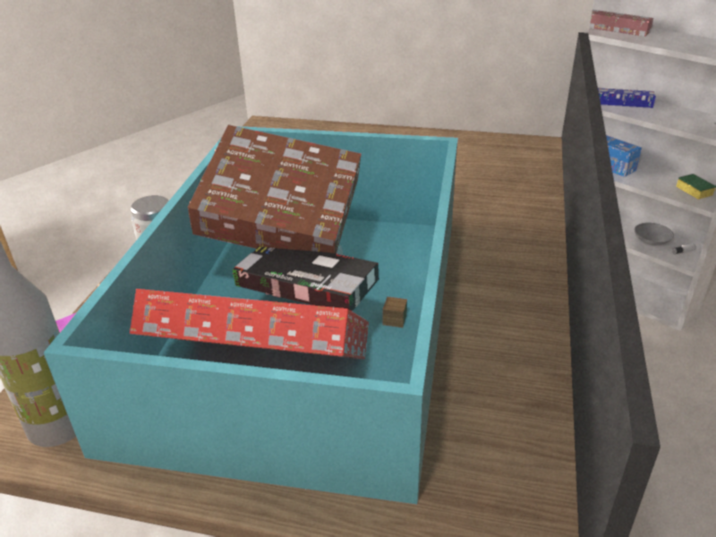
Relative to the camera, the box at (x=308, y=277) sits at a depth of 868 millimeters.
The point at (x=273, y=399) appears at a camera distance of 686 millimeters.
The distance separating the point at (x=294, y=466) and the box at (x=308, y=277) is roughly 243 millimeters.
